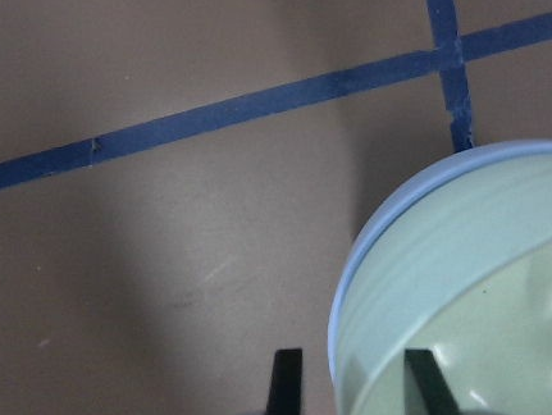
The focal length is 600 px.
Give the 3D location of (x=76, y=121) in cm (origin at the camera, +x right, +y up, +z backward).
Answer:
(-7.6, 3.3, -23.0)

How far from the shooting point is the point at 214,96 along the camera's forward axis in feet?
0.741

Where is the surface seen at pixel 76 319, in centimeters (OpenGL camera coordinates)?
(-8.4, -4.7, -25.9)

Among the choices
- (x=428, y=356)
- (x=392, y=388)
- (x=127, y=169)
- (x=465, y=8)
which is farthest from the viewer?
(x=127, y=169)

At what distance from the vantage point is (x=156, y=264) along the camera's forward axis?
25.0cm

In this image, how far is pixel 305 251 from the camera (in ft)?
0.811

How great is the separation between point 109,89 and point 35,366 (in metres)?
0.127

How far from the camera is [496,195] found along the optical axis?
16.6 cm

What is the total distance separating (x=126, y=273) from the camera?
0.824 feet

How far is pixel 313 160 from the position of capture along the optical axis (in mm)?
234

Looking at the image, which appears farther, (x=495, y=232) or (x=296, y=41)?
(x=296, y=41)

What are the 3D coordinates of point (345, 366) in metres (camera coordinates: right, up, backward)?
(0.021, -0.047, -0.179)

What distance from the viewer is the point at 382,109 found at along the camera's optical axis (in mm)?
226

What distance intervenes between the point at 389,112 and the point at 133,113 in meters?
0.098

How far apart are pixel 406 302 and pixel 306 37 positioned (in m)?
0.107

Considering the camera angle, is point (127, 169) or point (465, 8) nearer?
point (465, 8)

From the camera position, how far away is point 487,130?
0.750 feet

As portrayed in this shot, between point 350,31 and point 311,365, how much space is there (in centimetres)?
14.3

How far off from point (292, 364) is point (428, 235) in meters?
0.059

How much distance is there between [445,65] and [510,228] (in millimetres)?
88

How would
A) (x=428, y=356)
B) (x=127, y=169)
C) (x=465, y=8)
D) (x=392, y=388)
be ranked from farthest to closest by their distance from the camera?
(x=127, y=169) > (x=465, y=8) > (x=392, y=388) > (x=428, y=356)

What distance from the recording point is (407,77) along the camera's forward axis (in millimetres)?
222

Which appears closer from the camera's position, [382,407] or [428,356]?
[428,356]
